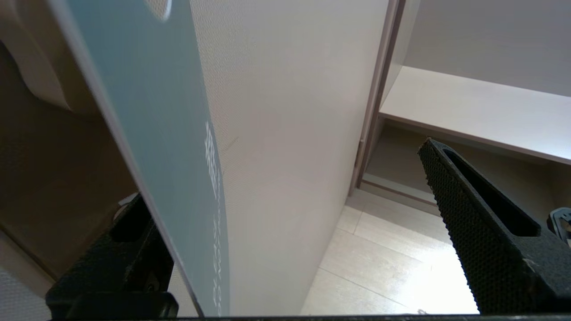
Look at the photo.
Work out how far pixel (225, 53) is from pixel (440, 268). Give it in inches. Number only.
42.5
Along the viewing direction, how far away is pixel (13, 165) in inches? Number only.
4.0
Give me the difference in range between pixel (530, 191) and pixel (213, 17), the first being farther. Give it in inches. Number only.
38.8
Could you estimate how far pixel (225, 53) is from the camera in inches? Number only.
8.6
